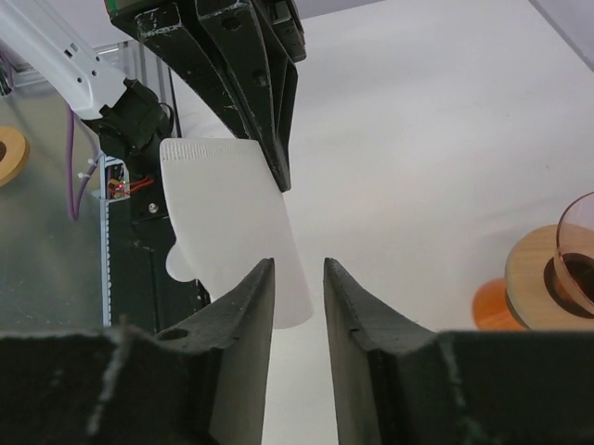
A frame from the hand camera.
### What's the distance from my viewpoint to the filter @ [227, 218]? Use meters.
approximately 0.19 m

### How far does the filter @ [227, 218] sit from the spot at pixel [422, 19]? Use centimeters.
approximately 69 cm

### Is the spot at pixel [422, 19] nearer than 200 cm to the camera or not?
yes

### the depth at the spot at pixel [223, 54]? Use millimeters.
approximately 168 mm

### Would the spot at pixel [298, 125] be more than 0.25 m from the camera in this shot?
yes

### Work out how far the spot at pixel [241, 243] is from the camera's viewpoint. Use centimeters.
approximately 20 cm

